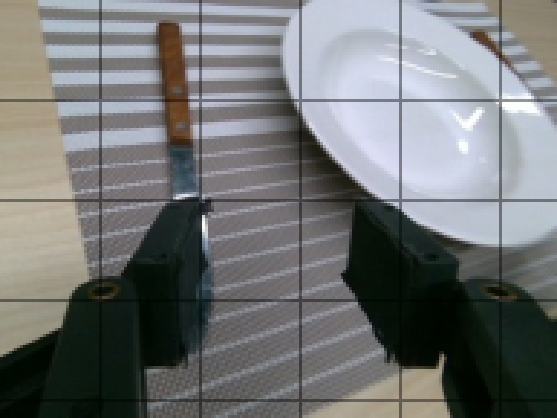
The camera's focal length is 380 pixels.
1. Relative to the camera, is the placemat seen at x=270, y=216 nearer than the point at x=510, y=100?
yes
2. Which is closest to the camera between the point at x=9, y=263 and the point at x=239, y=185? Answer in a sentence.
Measured from the camera, the closer of the point at x=9, y=263 and the point at x=239, y=185 is the point at x=9, y=263.
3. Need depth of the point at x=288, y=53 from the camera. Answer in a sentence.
From the viewpoint of this photo, the point at x=288, y=53 is 22.5 centimeters away.
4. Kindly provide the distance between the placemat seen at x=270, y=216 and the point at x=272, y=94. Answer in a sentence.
The estimated distance from the point at x=272, y=94 to the placemat seen at x=270, y=216 is 9.4 centimeters.
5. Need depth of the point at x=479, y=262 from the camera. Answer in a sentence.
In camera coordinates, the point at x=479, y=262 has a depth of 24.3 centimeters.
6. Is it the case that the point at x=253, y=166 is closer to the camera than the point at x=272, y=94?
yes
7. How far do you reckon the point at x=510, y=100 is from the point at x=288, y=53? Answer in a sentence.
The distance of the point at x=510, y=100 from the point at x=288, y=53 is about 18.2 centimeters.
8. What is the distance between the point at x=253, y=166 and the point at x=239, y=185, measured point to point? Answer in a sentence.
The point at x=239, y=185 lies at a distance from the point at x=253, y=166 of about 1.7 centimeters.
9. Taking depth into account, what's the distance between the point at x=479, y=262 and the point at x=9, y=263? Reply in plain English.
Straight-line distance, the point at x=479, y=262 to the point at x=9, y=263: 25.5 centimeters.
